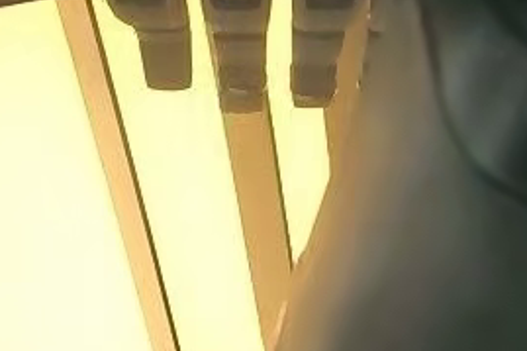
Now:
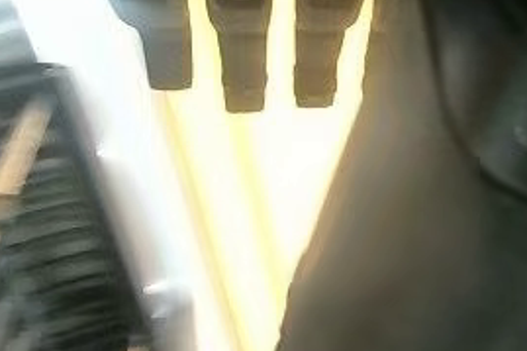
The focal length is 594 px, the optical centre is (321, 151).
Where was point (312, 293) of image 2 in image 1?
on the gripper
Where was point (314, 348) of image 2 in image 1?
on the gripper
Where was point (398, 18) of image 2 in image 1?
on the gripper
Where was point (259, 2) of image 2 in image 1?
on the gripper
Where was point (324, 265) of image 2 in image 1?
on the gripper
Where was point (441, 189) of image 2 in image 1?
on the gripper
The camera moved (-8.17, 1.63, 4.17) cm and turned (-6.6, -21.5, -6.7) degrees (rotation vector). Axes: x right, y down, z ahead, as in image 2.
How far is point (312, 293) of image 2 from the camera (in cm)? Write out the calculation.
In image 1: it moves with the camera, so can't triangulate
Depth by eye ≈ 7.5 cm
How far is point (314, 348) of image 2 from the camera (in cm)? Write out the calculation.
In image 1: it moves with the camera, so can't triangulate
Depth by eye ≈ 7.6 cm
